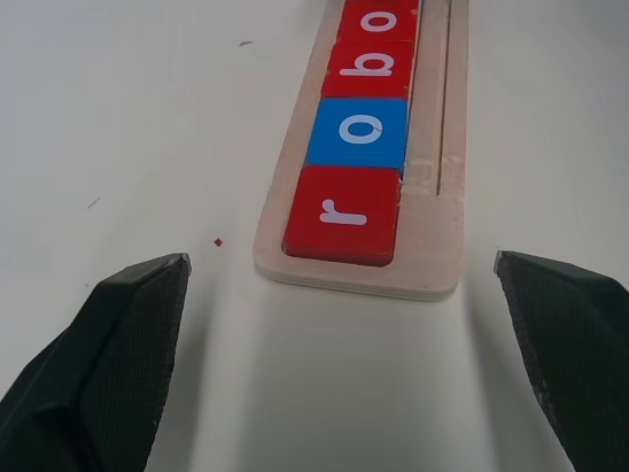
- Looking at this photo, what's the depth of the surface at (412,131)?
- around 5.5 inches
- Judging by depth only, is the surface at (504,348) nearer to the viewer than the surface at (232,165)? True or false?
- true
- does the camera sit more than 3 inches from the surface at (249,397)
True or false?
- true
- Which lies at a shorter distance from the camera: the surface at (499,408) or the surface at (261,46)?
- the surface at (499,408)
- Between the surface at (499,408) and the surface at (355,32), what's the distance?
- around 5.3 inches
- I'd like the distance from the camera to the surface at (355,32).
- around 6.6 inches
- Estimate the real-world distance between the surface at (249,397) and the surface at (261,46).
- around 5.5 inches
